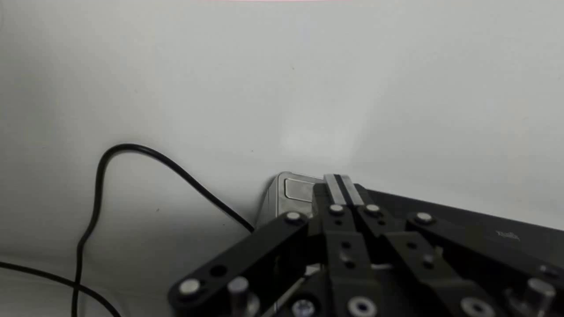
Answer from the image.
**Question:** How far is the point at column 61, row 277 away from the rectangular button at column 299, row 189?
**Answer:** ~38.4 cm

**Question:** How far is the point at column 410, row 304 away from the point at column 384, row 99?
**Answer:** ~22.2 cm

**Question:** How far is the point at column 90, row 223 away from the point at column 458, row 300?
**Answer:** ~40.4 cm

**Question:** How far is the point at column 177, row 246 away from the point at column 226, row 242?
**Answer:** ~6.5 cm

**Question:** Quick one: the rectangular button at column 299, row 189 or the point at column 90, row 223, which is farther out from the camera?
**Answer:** The point at column 90, row 223, it's more distant.

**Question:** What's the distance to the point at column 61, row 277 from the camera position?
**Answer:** It's 42.9 cm away.

